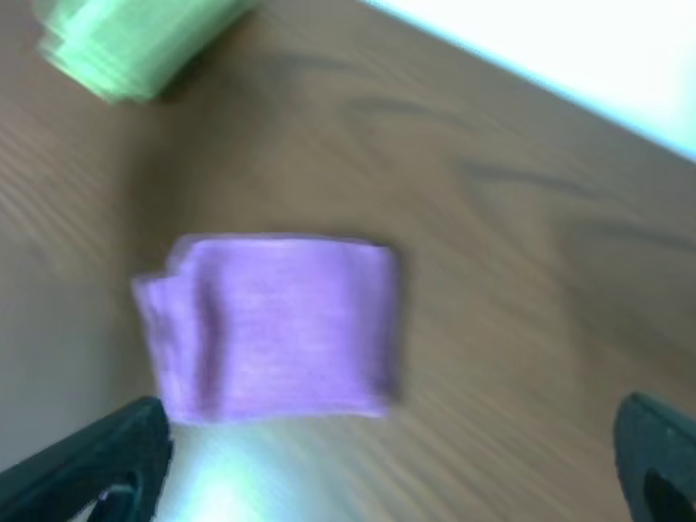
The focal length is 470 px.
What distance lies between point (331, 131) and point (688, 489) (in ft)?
1.203

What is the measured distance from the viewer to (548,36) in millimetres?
356

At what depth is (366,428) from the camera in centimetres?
32.1

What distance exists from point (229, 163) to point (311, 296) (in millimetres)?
158

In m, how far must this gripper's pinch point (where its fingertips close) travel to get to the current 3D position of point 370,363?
0.221

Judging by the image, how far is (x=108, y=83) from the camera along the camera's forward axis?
41.9cm

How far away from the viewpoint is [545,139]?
36.7 cm

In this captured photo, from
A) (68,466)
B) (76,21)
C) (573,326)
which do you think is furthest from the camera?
(76,21)

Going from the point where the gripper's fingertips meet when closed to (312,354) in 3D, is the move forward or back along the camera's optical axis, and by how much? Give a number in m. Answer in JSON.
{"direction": "forward", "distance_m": 0.211}

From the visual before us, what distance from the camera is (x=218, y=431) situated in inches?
13.17

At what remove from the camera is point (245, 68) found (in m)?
0.433

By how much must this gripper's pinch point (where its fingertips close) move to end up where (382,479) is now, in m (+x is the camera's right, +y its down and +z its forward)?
(0.016, 0.110, 0.215)

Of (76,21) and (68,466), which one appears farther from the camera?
(76,21)

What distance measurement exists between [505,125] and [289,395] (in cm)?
26.8

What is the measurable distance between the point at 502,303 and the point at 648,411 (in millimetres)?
260

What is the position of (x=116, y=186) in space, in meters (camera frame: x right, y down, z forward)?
(-0.195, -0.064, 0.414)

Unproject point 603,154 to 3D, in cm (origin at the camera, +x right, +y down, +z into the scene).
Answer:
(20.3, -8.4, 35.6)

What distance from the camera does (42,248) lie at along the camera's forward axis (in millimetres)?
405

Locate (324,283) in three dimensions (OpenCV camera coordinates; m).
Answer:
(-0.015, 0.015, 0.315)

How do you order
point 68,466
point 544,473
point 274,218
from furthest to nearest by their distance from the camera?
point 274,218, point 544,473, point 68,466

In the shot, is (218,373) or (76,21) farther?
(76,21)

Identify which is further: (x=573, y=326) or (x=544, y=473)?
(x=573, y=326)

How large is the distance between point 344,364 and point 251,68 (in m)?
0.286

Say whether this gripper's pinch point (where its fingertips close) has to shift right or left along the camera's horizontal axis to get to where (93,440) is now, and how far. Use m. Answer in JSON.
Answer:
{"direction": "left", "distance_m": 0.047}

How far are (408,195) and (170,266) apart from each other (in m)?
0.196

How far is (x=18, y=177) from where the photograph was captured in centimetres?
43.2

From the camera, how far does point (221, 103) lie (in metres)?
0.425
